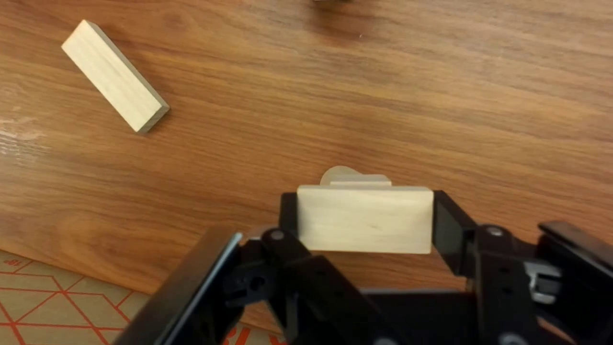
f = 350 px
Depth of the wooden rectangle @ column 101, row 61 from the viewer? around 26.8 centimetres
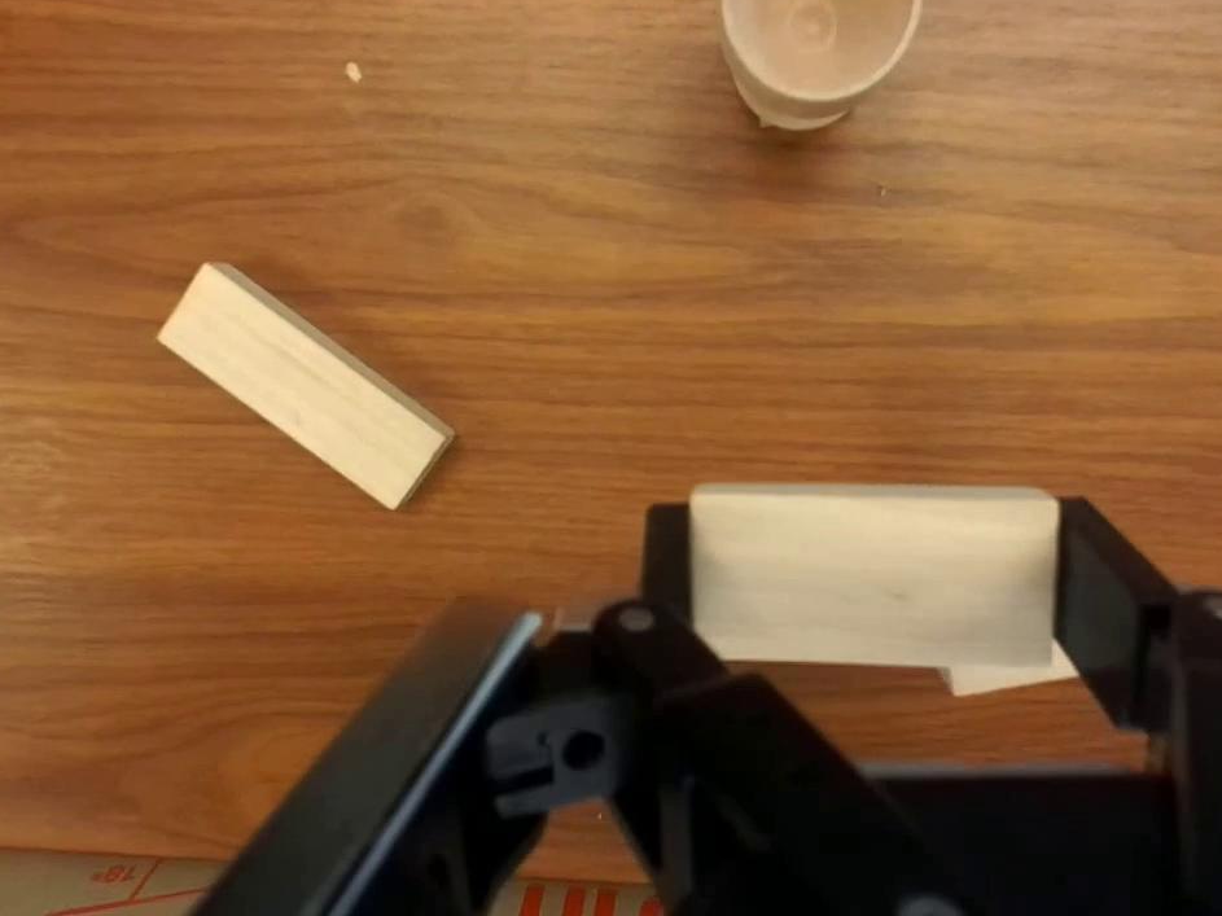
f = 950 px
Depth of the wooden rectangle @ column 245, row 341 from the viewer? around 29.5 centimetres
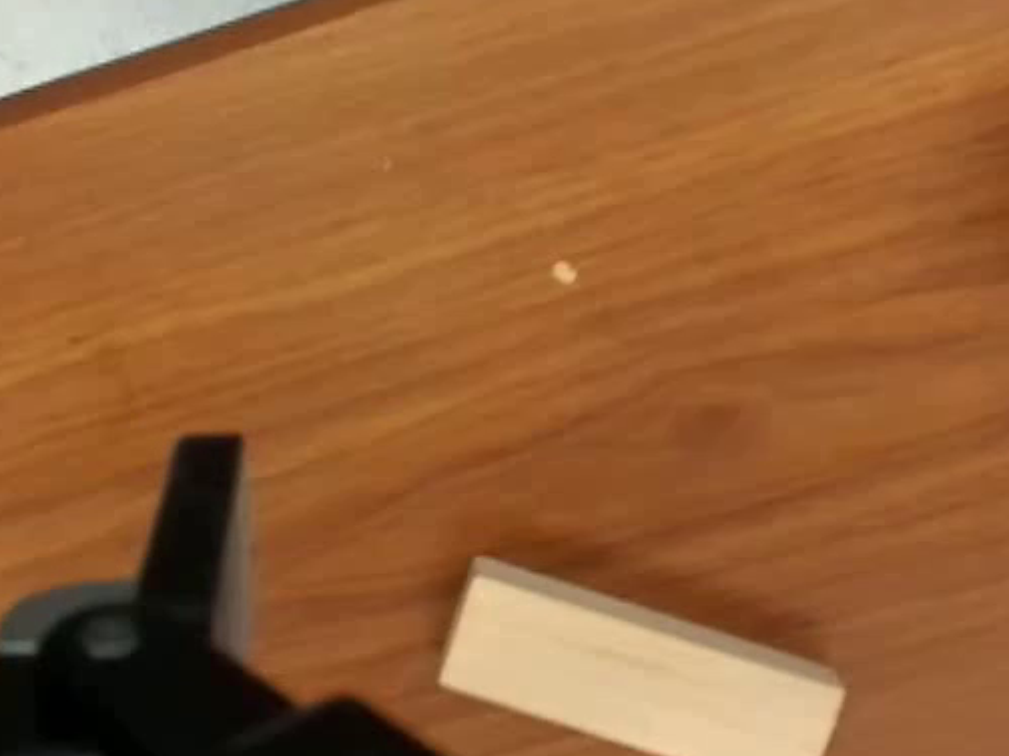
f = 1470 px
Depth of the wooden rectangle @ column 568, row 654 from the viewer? around 34.7 centimetres
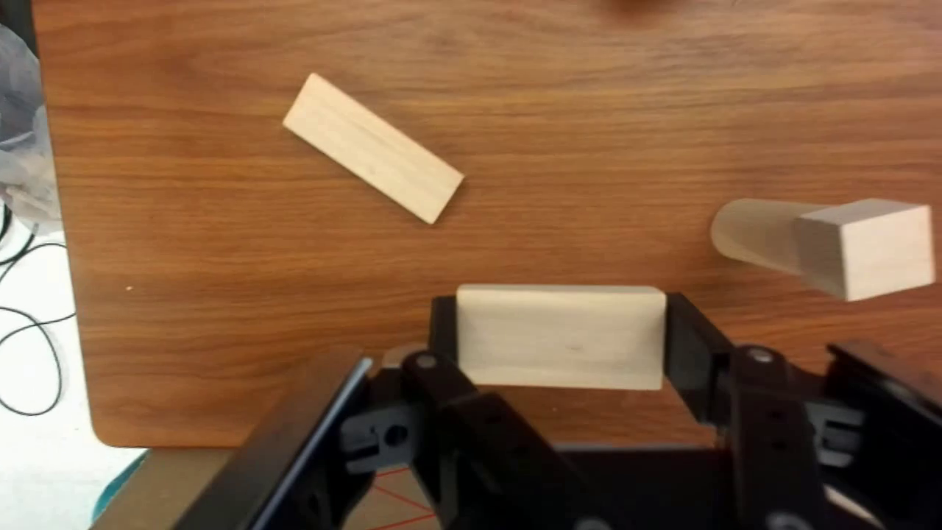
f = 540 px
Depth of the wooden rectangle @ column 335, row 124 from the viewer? around 26.6 centimetres
